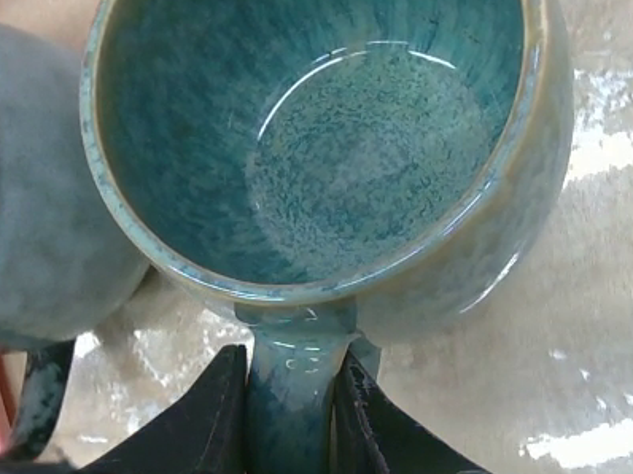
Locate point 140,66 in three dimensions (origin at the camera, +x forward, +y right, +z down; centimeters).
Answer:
(14.1, -3.9, -3.8)

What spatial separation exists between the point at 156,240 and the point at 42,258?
4.5 cm

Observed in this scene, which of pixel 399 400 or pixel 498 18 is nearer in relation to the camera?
pixel 498 18

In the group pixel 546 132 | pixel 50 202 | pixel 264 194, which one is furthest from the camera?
pixel 264 194

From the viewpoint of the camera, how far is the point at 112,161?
129 millimetres

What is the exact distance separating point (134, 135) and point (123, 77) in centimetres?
1.3

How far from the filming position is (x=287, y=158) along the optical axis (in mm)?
169

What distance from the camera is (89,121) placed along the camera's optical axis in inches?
5.04

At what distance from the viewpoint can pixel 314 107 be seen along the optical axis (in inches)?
6.68

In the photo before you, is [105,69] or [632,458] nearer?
[105,69]

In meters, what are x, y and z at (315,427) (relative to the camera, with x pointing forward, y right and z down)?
(0.122, 0.000, 0.038)

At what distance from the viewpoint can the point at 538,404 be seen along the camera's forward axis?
0.186m

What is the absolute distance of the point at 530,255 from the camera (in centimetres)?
18.9

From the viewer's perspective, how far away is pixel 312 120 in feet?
0.554

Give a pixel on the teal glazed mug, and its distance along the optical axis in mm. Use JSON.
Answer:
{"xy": [333, 104], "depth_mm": 168}

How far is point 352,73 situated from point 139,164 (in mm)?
62

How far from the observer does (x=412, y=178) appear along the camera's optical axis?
0.159m

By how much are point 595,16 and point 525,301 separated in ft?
0.279
